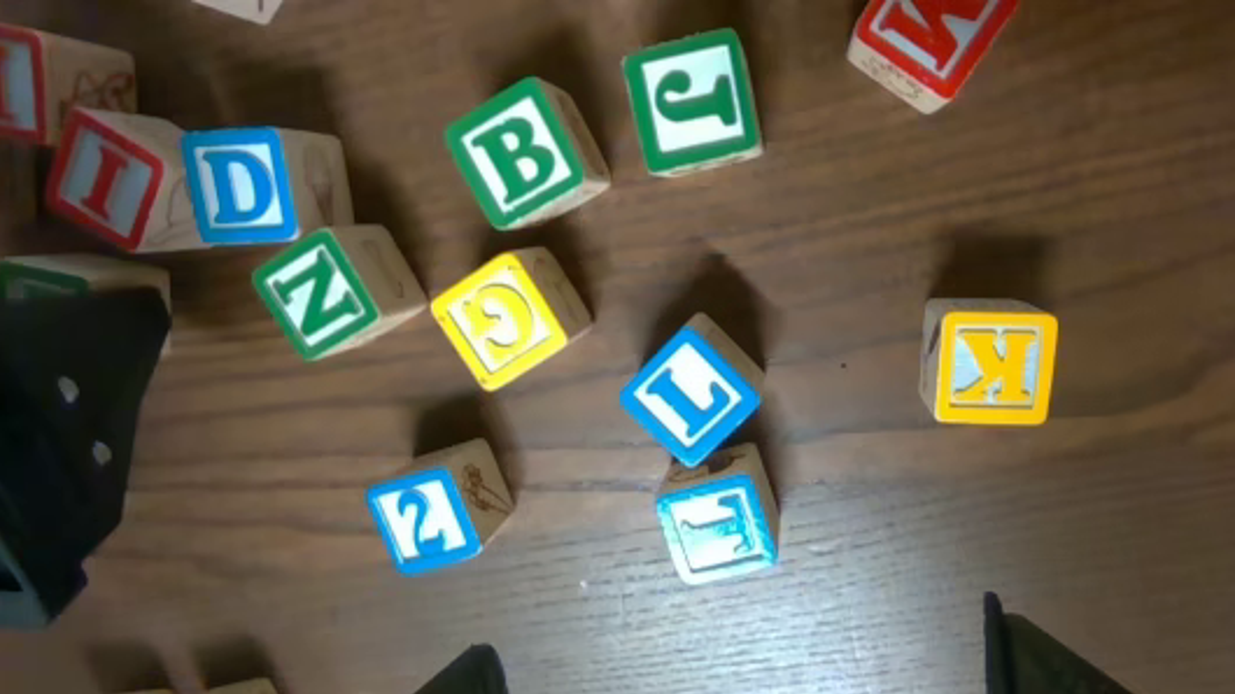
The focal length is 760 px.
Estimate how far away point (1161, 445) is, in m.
0.234
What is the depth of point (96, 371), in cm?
20.6
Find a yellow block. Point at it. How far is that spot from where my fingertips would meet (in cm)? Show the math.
Where the fingertips would meet: at (722, 693), depth ≈ 9.5 cm
Yellow block: at (511, 313), depth ≈ 21.0 cm
Ahead = object depth - fingertip depth = 21.0 - 9.5 = 11.5 cm
Right of the fingertips ≈ -5.9 cm
Down from the fingertips ≈ -6.3 cm
Distance = √(ahead² + right² + down²) = √(11.5² + (-5.9)² + (-6.3)²) = 14.4 cm
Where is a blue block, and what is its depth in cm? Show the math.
Position in the image: (429, 532)
Edge pixels: (404, 475), (444, 567)
Size in the image = √((444 - 404)² + (567 - 475)²) = 100 px
True size ≈ 3.1 cm
Distance = focal length × true size / size in the image = 760 × 3.1 / 100 = 23.6 cm
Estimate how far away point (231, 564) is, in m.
0.277
